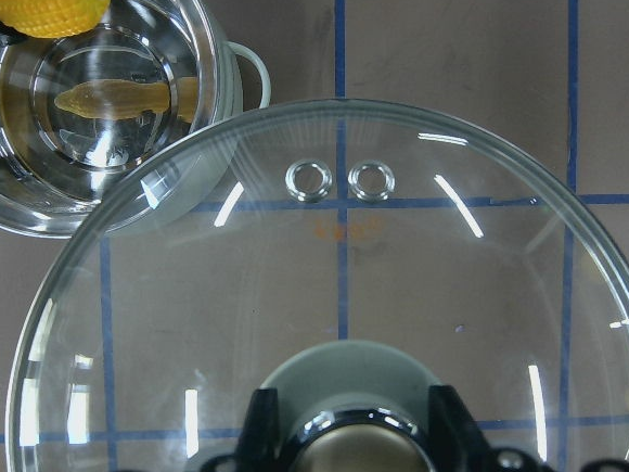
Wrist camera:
Query: closest to cam between pixel (269, 48) and pixel (251, 156)? Answer in JSON.
Result: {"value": "pixel (251, 156)"}
Query: closest to cam between pixel (151, 100) and pixel (256, 153)? Answer in JSON.
Result: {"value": "pixel (256, 153)"}
Query: closest to cam between pixel (259, 417) and pixel (98, 349)? Answer in JSON.
Result: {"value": "pixel (259, 417)"}
